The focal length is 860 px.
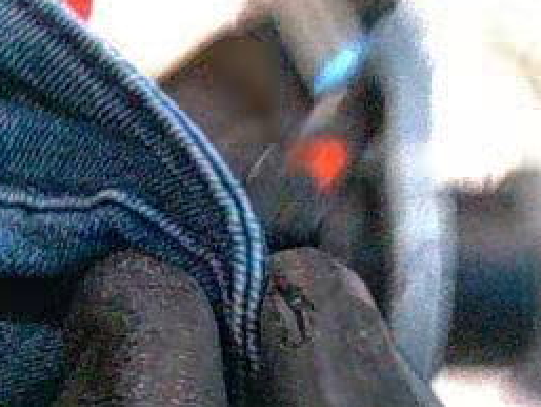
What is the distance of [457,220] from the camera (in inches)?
7.19

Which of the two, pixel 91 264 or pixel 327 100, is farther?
pixel 327 100

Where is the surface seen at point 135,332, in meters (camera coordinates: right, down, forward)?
(-0.012, 0.011, 0.072)

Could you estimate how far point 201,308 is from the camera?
8.0 cm

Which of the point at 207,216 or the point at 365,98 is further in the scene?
the point at 365,98

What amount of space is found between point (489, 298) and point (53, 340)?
0.11 meters

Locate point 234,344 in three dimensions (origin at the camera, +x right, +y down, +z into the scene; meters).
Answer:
(-0.004, 0.014, 0.084)

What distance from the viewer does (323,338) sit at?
75mm

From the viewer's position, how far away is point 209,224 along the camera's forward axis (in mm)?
90

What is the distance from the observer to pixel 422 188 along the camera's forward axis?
0.578 ft

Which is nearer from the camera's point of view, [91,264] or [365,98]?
[91,264]

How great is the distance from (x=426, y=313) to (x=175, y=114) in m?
0.10

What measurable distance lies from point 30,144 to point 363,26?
0.10 m

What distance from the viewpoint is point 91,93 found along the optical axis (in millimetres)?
97

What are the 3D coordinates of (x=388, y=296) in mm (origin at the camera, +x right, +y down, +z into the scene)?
(23, 19, 174)

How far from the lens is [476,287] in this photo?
18.5 centimetres

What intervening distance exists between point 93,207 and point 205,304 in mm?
24

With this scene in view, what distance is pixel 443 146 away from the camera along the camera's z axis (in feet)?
0.60

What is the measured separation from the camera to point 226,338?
85 mm

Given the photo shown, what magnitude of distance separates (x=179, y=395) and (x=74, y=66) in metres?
0.05
